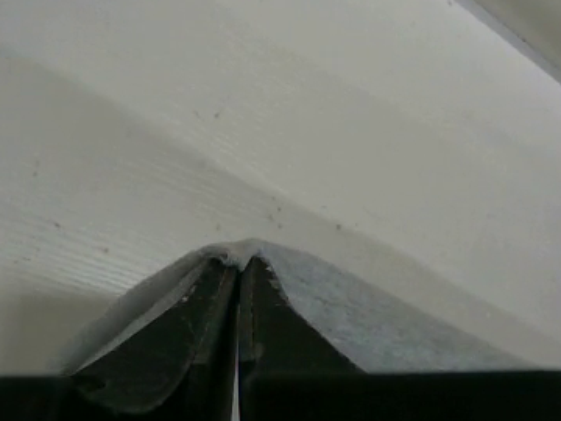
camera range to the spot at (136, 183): 28 cm
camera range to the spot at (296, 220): 32 cm
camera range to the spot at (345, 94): 36 cm
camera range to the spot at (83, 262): 26 cm
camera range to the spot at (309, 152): 34 cm
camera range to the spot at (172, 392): 7 cm
